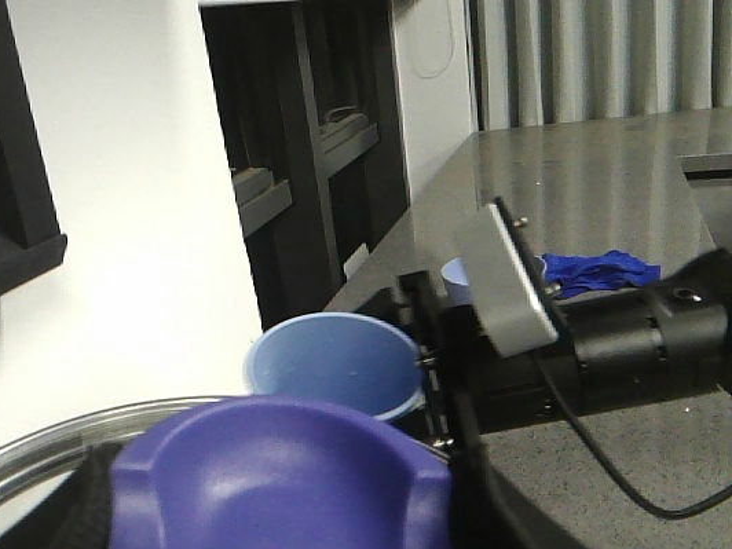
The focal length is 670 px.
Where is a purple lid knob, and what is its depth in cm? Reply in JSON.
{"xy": [278, 530], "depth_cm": 10.2}
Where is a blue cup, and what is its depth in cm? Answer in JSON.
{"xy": [336, 361], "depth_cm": 35.9}
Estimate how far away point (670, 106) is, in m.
2.195
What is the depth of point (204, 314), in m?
0.786
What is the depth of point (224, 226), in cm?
82.9
